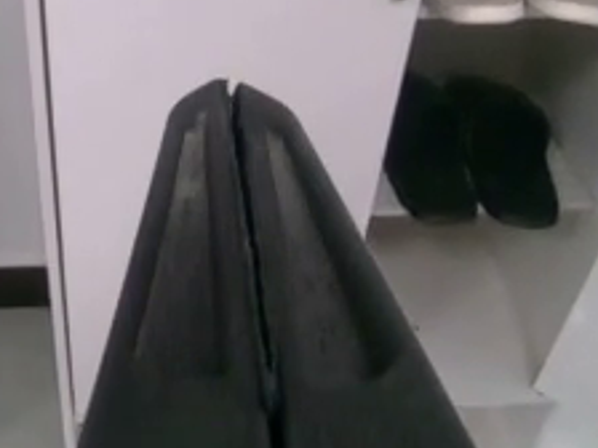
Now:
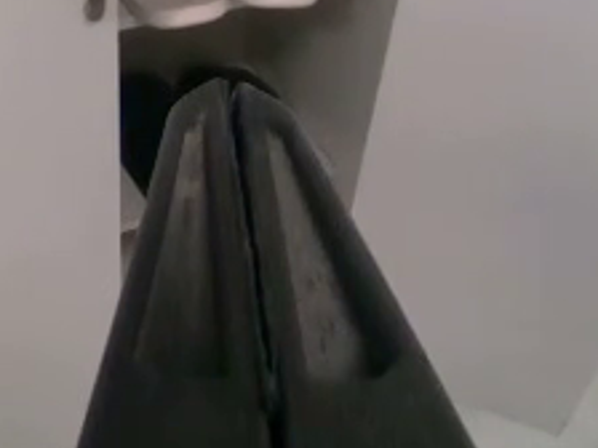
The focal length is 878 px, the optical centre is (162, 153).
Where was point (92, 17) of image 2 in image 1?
out of view
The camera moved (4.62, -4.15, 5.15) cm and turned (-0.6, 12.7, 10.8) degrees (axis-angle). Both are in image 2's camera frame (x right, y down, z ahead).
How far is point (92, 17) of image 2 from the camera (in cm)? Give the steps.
Same point in image 1: out of view, so can't triangulate
Depth by eye ≈ 54.8 cm
